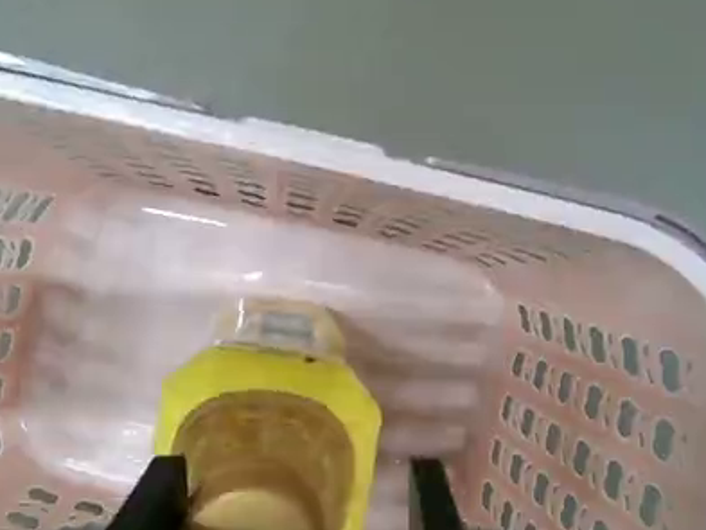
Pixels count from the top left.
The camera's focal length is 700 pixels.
pixel (x=441, y=221) range from camera: 24.7 cm.
the yellow drink at (x=272, y=451) distance to camera: 14.9 cm.
3D dist the pink basket at (x=624, y=362) to the yellow drink at (x=272, y=451): 15.2 cm.
Euclidean pixel (x=259, y=171)–pixel (x=126, y=520): 12.5 cm.
